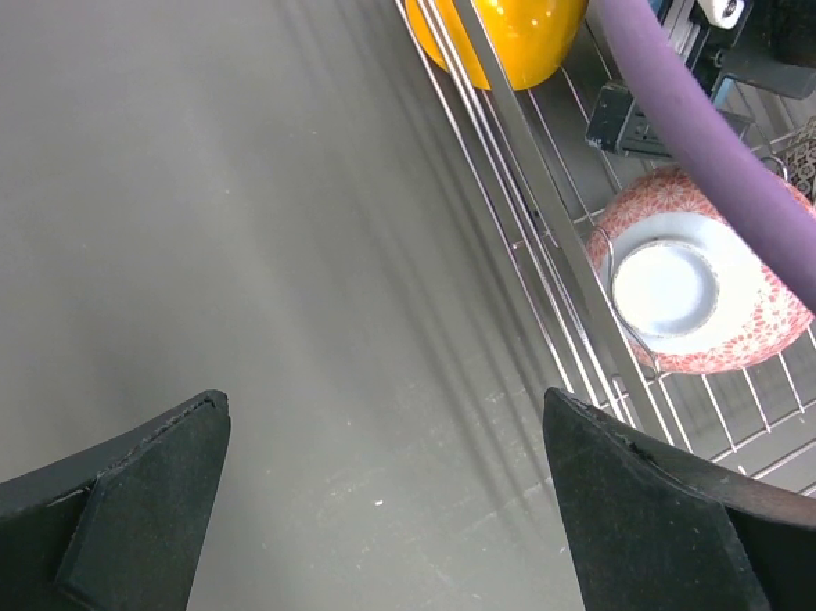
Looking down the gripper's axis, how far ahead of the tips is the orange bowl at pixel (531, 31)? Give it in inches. Around 9.2 in forward.
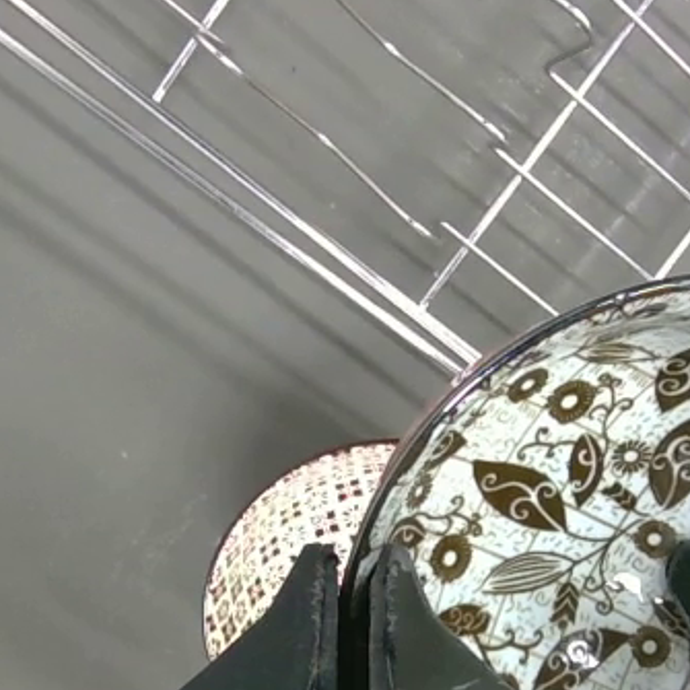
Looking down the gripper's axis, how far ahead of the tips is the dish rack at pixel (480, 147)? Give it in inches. Around 7.5 in forward.
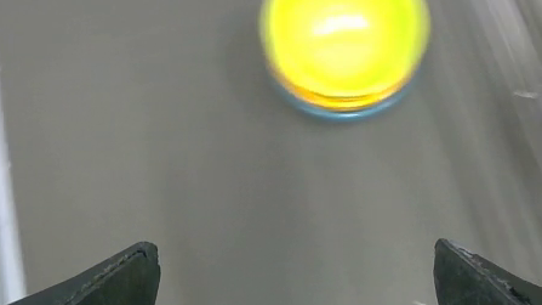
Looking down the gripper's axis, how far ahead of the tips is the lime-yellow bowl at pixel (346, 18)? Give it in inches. Around 10.1 in forward.
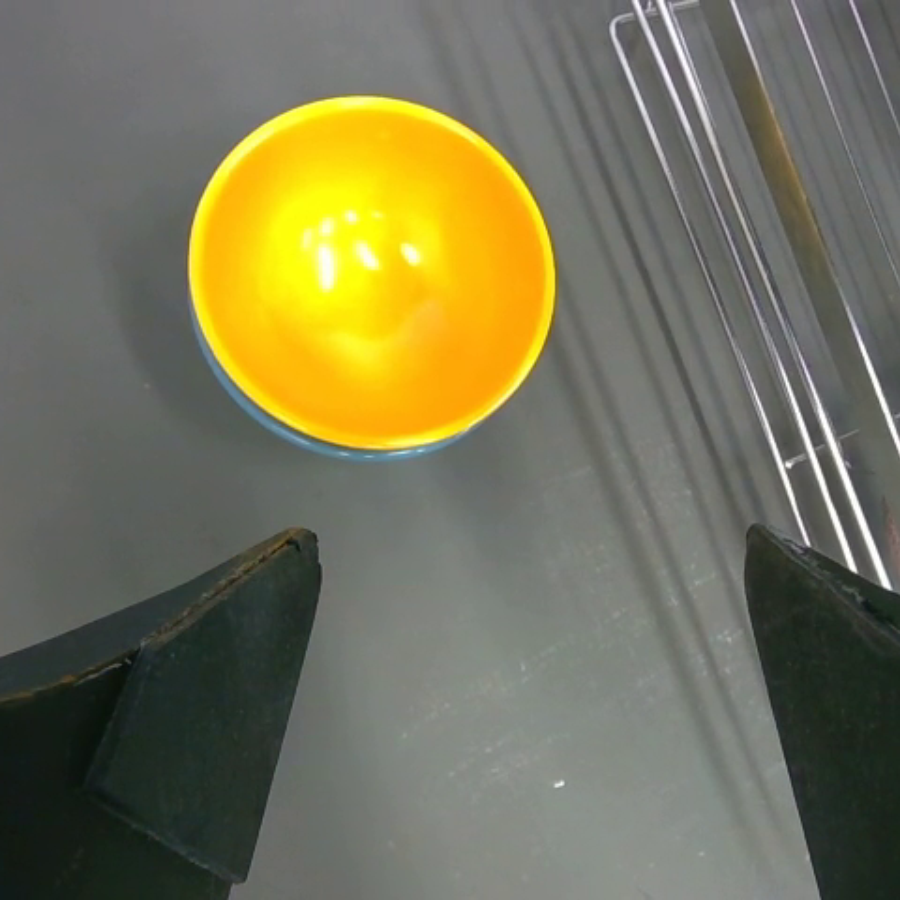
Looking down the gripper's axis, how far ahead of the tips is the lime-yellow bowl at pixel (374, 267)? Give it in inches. Around 5.6 in forward.
